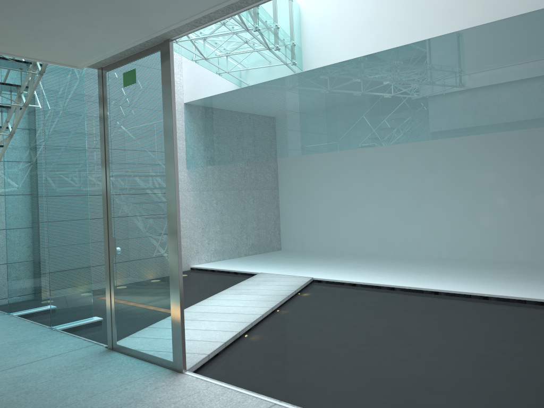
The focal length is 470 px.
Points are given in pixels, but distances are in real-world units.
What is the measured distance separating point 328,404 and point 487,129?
3.28 m

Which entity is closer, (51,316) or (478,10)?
(51,316)

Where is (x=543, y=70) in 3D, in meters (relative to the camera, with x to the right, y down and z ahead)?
(2.47, -1.06, 4.29)

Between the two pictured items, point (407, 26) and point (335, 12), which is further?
point (335, 12)

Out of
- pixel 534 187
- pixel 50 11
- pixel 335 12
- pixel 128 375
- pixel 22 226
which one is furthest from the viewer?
pixel 534 187

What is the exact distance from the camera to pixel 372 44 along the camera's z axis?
5415 mm

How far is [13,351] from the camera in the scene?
11.3 feet

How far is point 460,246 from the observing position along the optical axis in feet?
23.1

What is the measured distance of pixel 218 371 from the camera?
3.03 metres

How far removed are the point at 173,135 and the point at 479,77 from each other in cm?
328

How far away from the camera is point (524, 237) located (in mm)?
6482

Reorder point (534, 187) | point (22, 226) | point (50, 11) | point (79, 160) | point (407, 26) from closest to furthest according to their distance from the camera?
1. point (50, 11)
2. point (79, 160)
3. point (22, 226)
4. point (407, 26)
5. point (534, 187)

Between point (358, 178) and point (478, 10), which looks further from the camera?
point (358, 178)

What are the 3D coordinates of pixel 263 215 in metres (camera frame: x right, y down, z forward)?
(-0.17, 0.53, 8.98)

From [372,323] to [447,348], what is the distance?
2.64ft

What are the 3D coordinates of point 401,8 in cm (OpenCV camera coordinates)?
(143, -197, 518)

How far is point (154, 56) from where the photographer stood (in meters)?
3.01

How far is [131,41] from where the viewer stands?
110 inches

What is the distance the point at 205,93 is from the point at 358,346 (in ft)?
16.4

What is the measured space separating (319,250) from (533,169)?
151 inches

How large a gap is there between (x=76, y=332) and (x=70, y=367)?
75cm

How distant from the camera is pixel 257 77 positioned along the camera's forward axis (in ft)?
21.6

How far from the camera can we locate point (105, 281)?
3421 millimetres
